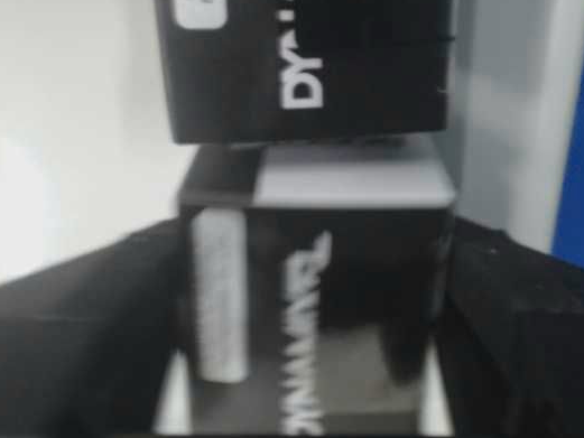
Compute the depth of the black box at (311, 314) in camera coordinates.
~4.9 in
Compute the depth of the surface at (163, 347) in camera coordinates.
~5.1 in
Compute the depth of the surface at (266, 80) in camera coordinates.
~4.6 in
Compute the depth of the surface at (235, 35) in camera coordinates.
~4.5 in
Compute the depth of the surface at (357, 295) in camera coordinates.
~4.8 in
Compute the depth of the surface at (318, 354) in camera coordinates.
~5.0 in
